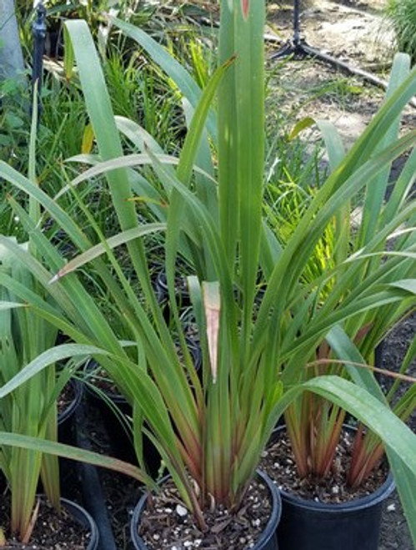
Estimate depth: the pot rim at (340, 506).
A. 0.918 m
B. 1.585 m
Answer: B.
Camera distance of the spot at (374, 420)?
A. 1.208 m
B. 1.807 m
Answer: A.
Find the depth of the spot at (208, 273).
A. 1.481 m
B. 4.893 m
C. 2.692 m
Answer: A.
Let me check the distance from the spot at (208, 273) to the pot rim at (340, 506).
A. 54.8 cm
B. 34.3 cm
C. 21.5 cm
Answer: B.
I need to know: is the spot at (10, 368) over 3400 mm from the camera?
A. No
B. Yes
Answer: A.
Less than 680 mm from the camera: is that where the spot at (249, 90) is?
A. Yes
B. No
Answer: B.
